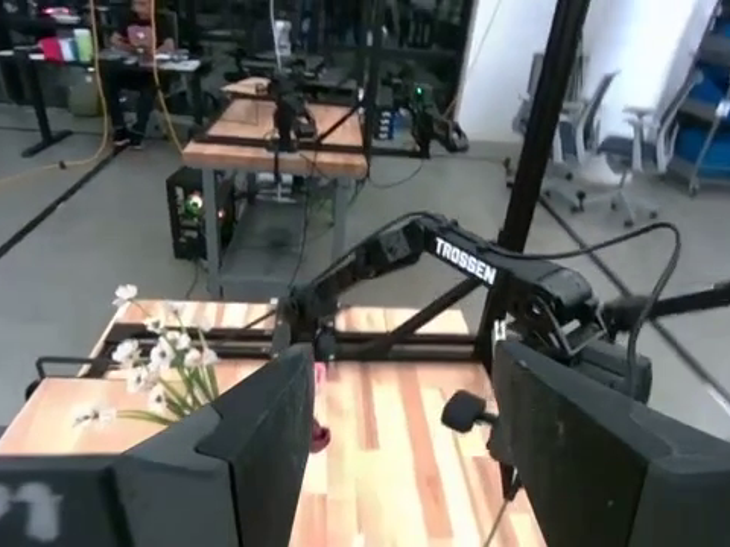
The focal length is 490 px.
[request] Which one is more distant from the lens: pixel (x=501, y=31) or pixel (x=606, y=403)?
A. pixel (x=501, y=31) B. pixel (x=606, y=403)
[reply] A. pixel (x=501, y=31)
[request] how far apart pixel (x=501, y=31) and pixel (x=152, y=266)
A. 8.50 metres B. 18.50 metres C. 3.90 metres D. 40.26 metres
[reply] C. 3.90 metres
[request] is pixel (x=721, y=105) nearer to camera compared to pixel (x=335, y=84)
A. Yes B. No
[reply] B. No
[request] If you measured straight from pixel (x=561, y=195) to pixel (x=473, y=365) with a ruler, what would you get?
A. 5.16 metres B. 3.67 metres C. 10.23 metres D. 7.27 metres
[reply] B. 3.67 metres
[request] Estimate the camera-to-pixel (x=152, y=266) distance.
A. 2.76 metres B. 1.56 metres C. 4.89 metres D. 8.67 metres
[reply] A. 2.76 metres
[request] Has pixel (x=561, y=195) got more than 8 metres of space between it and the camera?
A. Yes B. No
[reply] B. No
